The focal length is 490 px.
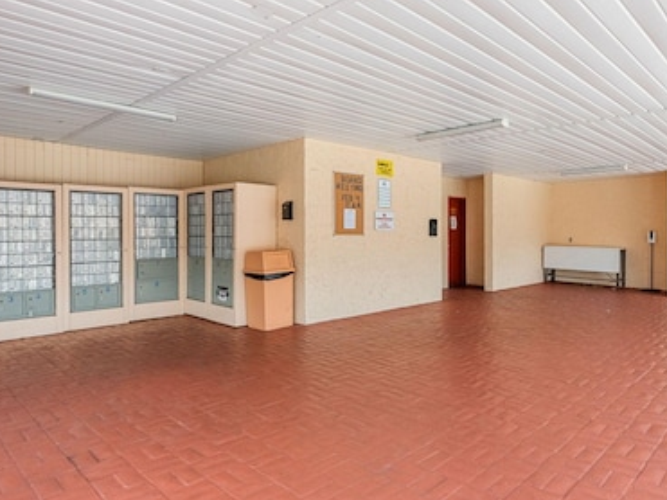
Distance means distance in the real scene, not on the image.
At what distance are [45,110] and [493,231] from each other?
7785 mm

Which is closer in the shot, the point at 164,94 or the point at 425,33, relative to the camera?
the point at 425,33

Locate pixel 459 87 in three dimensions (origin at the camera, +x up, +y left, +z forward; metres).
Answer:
(1.46, -1.14, 4.23)

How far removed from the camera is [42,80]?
171 inches

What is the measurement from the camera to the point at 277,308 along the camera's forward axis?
21.7 feet

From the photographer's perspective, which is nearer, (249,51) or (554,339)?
(249,51)

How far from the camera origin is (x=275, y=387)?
13.7ft

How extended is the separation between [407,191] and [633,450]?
18.8ft

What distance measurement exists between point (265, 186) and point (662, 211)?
28.3ft

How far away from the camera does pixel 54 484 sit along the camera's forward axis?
2743 mm

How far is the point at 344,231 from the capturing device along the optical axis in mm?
7062

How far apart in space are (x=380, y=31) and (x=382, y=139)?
3465 mm

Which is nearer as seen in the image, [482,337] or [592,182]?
[482,337]

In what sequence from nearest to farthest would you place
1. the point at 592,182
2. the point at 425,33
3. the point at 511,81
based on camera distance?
the point at 425,33
the point at 511,81
the point at 592,182

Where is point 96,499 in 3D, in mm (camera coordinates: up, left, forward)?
(-1209, 1133, 2571)

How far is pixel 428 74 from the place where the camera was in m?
3.93

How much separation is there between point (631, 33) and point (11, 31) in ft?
13.1

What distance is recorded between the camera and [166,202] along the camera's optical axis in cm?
761

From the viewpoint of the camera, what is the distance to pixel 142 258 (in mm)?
7397

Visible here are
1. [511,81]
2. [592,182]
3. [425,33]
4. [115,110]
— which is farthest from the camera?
[592,182]

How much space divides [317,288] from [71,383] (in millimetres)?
3171

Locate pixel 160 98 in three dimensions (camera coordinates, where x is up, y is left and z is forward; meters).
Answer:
(1.45, 1.60, 4.82)

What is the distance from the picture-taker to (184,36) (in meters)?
3.38
